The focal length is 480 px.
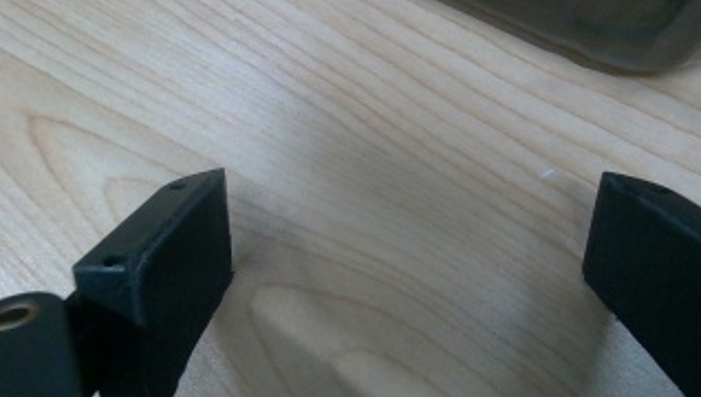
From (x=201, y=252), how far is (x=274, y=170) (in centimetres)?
3.9

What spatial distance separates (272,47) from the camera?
13.1cm

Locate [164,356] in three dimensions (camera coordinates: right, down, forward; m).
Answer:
(-0.026, 0.022, 0.068)

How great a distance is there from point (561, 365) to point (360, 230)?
0.158 ft

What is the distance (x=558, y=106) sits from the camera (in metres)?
0.12

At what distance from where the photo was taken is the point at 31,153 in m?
0.12

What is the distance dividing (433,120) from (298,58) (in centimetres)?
4.1

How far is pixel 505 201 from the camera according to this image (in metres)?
0.11

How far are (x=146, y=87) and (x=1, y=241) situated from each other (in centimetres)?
4.9

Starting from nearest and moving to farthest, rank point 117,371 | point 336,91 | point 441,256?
point 117,371 → point 441,256 → point 336,91

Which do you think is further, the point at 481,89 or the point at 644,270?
the point at 481,89

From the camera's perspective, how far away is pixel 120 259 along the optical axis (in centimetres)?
6.3

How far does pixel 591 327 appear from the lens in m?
0.10

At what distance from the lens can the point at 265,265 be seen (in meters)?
0.10

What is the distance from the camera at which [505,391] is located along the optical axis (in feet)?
0.30

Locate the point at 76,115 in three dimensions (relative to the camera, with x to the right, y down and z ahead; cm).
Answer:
(-7.0, -2.1, 12.3)

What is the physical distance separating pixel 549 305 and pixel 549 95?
5.5 cm

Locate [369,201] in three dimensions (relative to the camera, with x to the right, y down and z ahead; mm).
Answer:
(4, 1, 110)

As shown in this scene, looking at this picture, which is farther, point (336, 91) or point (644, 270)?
point (336, 91)

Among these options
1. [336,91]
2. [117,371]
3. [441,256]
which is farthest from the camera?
[336,91]

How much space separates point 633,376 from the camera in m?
0.09

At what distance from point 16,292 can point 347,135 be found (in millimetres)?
80

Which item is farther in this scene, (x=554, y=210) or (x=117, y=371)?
(x=554, y=210)
